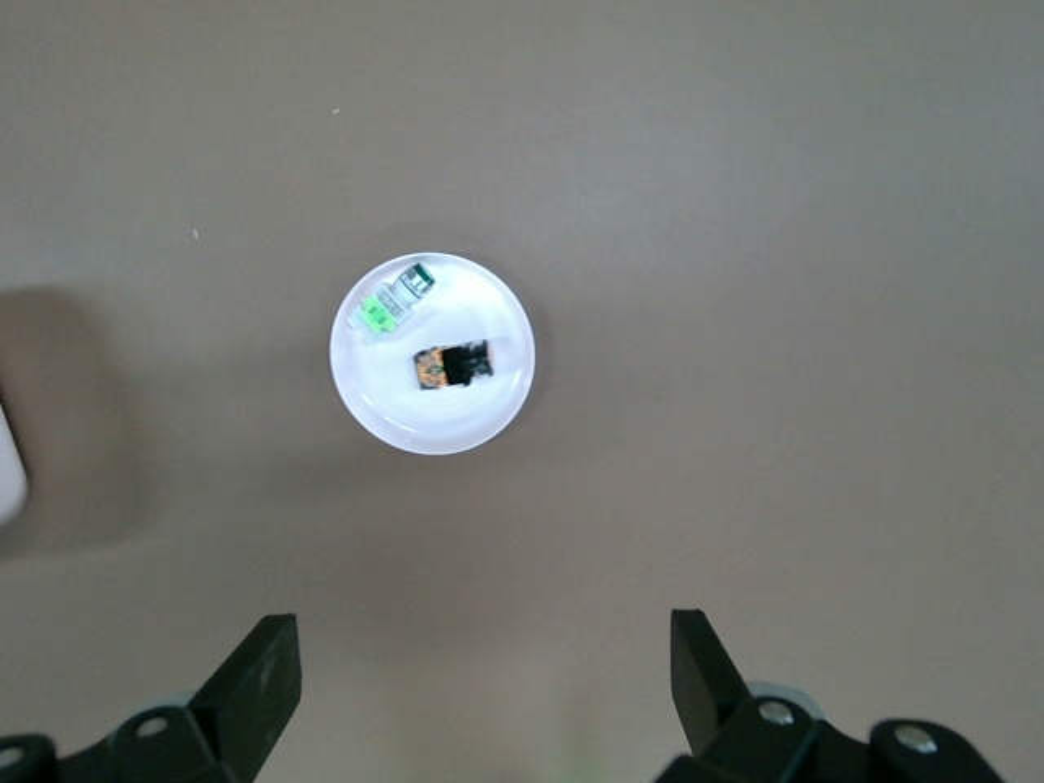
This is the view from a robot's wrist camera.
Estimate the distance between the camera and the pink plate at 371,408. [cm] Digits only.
59.0
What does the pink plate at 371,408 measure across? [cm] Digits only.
18.6
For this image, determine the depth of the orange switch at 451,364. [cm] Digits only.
56.0
